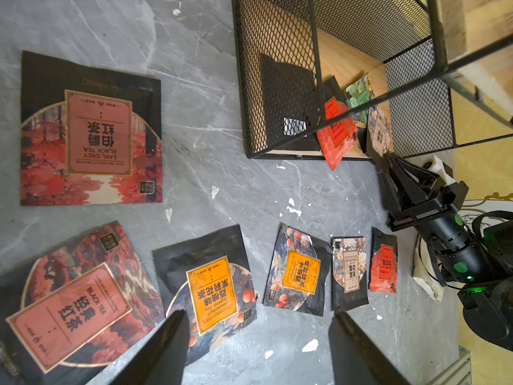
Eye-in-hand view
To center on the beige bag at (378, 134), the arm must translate right.
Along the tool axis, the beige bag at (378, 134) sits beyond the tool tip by 28.9 cm.
